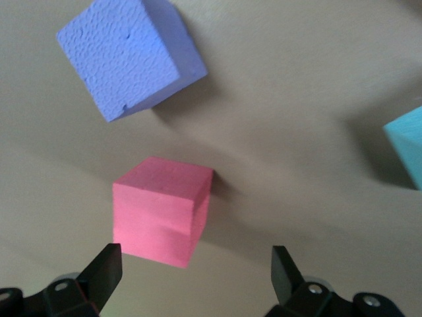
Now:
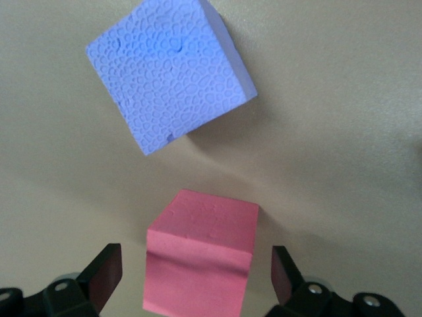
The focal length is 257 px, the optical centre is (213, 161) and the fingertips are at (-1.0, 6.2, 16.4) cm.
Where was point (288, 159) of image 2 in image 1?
[236, 130]
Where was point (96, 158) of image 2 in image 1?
[78, 130]
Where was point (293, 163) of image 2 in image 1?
[240, 133]
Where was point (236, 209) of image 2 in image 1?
[192, 171]
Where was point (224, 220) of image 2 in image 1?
[179, 178]
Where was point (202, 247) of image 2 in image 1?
[155, 196]
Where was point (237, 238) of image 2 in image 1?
[185, 190]
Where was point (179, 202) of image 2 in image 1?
[144, 165]
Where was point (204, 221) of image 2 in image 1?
[162, 178]
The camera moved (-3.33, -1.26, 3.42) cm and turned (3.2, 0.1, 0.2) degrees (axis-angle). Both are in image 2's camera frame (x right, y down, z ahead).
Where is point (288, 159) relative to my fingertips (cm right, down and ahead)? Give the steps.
In image 1: (236, 130)
Lens distortion: small
Without the rotation = (236, 130) rotated by (-3.2, -0.1, -0.2) degrees = (235, 144)
Parallax in x = 235 - 288 = -53 px
Pixels from centre = 235 - 213 = 22 px
Depth = (focal length * move right - pixels from centre * move ahead) / parallax = (257 * (-3.33) - 22 * 3.42) / (-53) = (-855.81 - 75.24) / (-53) = -931.05 / (-53) = 17.6 cm
Right of the camera = (x - centre x) * depth / focal length = (288 - 213) * 17.6 / 257 = 5.1 cm
Down from the camera = (y - centre y) * depth / focal length = (159 - 161) * 17.6 / 257 = -0.1 cm
From the fingertips = (right, down, depth) - fingertips = (5.1, -0.1, 17.6) - (-1.0, 6.2, 16.4) = (6.1, -6.3, 1.2) cm
Between the fingers? no
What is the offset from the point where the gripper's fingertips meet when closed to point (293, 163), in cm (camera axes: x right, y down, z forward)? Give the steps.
In image 1: (240, 133)
Lens distortion: small
Without the rotation = (240, 133) rotated by (-3.2, -0.1, -0.2) degrees = (239, 147)
Parallax in x = 239 - 293 = -54 px
Pixels from centre = 239 - 213 = 26 px
Depth = (focal length * move right - pixels from centre * move ahead) / parallax = (257 * (-3.33) - 26 * 3.42) / (-54) = (-855.81 - 88.92) / (-54) = -944.73 / (-54) = 17.5 cm
Right of the camera = (x - centre x) * depth / focal length = (293 - 213) * 17.5 / 257 = 5.4 cm
Down from the camera = (y - centre y) * depth / focal length = (163 - 161) * 17.5 / 257 = 0.1 cm
From the fingertips = (right, down, depth) - fingertips = (5.4, 0.1, 17.5) - (-1.0, 6.2, 16.4) = (6.4, -6.1, 1.1) cm
Between the fingers? no
